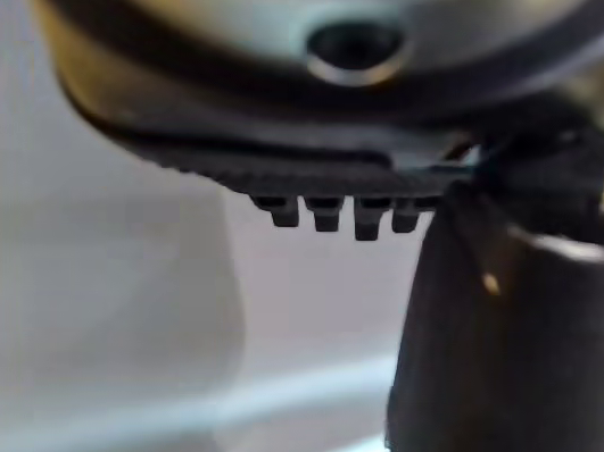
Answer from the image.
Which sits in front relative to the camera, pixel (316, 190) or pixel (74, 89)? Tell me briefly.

For pixel (316, 190) versus pixel (74, 89), closer to the camera is pixel (74, 89).

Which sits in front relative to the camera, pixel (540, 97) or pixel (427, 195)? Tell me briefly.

For pixel (540, 97) versus pixel (427, 195), closer to the camera is pixel (540, 97).

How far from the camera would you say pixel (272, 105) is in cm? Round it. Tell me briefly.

In camera coordinates, pixel (272, 105) has a depth of 5 centimetres.

